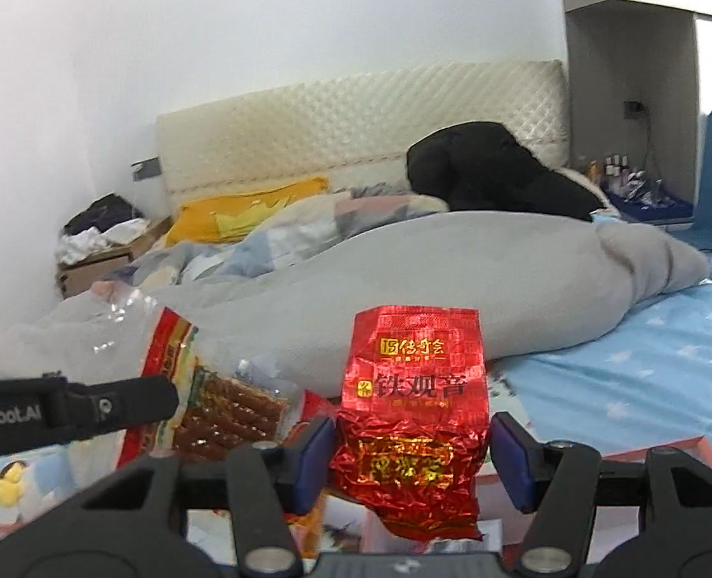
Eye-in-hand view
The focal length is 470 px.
- estimated depth of point (210, 248): 1.46 meters
- farther target (point (537, 87), point (279, 325)): point (537, 87)
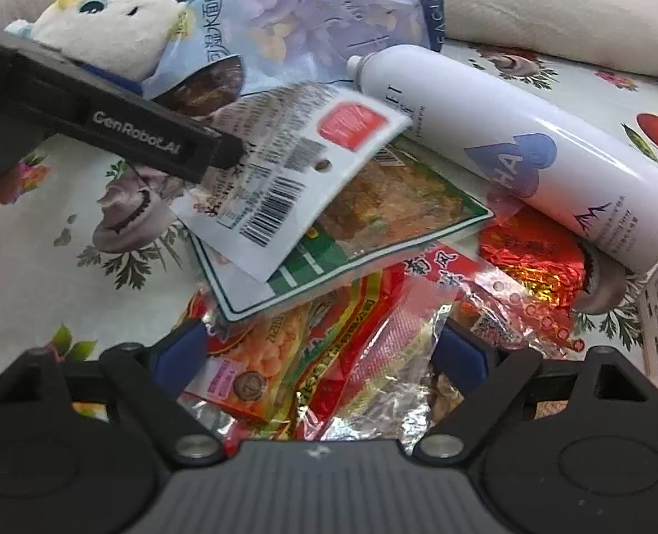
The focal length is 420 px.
- estimated depth of point (222, 241): 0.19 meters
- farther target (point (563, 378), point (565, 129)): point (565, 129)
